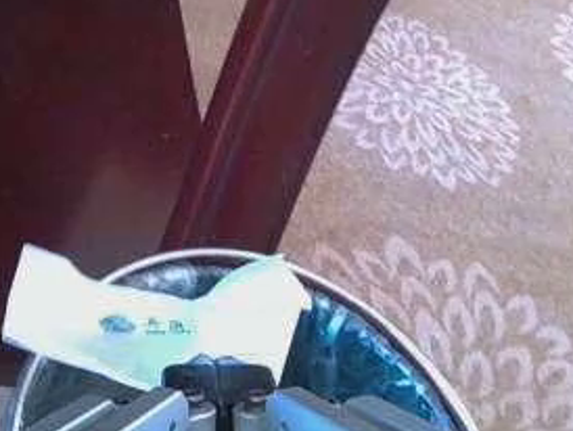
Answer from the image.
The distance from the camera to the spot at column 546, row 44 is 130.7 cm.
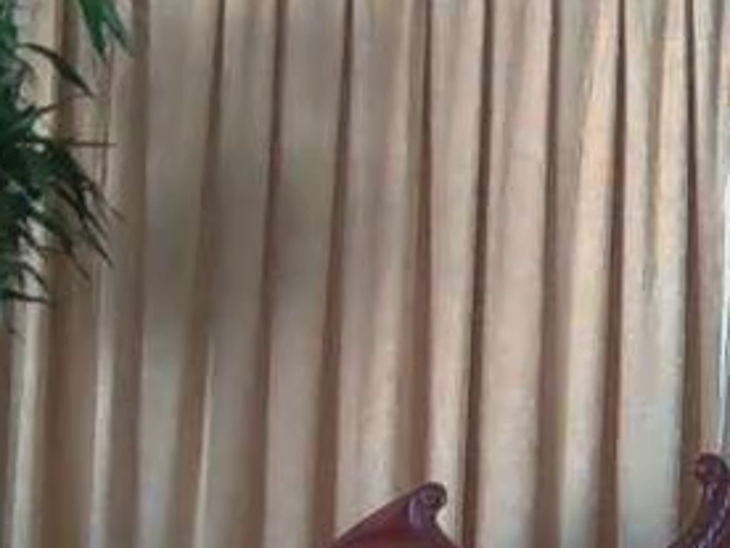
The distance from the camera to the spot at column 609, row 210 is 259.8 cm.
